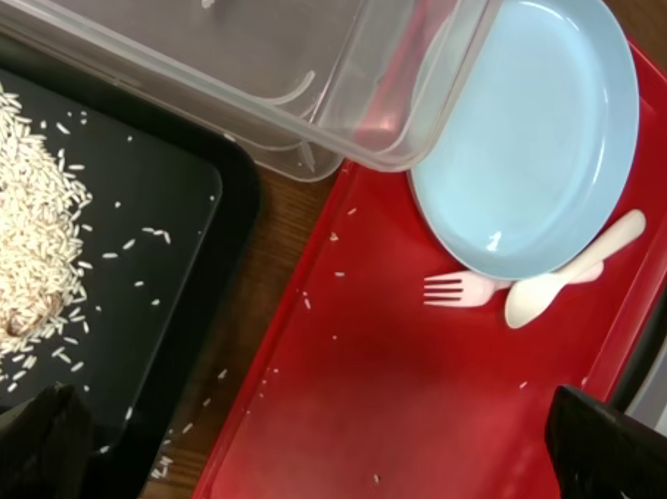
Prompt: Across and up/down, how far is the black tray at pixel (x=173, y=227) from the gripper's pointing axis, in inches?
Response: 2.9 in to the left / 1.1 in down

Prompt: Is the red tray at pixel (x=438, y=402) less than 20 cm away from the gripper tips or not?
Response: No

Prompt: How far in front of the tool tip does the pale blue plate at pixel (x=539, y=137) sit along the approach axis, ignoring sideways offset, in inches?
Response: About 9.7 in

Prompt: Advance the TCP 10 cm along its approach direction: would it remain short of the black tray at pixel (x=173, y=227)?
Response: Yes

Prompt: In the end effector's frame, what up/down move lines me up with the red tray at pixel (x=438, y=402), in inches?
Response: 6.9 in down

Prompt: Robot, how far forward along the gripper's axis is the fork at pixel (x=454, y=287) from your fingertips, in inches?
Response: About 7.7 in

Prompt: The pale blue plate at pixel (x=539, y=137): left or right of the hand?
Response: Right

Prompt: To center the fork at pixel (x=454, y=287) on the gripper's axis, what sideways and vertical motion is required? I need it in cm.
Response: 8.9 cm to the right / 9.2 cm down

